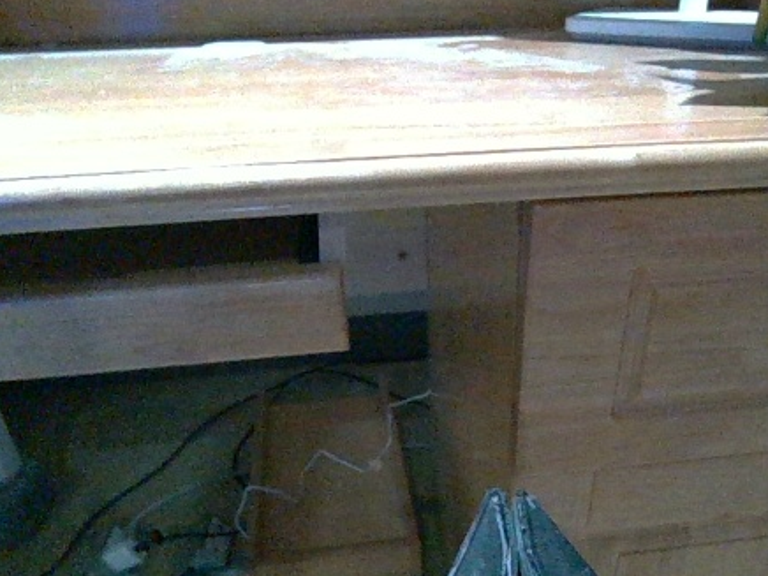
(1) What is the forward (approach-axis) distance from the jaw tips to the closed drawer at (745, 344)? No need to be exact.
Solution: About 30 centimetres
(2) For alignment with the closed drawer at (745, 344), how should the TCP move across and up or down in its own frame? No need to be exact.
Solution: Right 18 centimetres, down 14 centimetres
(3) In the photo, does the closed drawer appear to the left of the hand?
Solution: No
